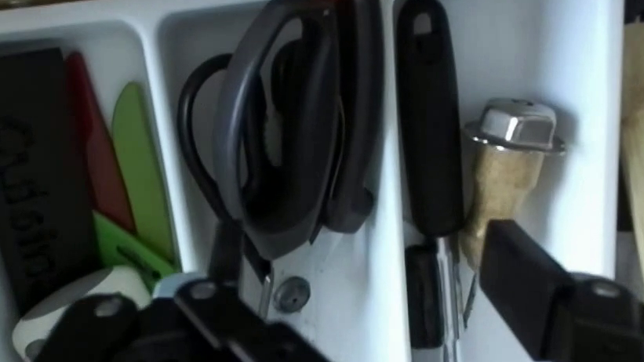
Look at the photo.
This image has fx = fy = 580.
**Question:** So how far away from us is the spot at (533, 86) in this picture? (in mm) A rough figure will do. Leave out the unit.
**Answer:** 286

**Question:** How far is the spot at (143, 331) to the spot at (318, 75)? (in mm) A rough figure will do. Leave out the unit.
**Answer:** 134

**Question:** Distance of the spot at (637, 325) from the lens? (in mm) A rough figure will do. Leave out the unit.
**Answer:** 117

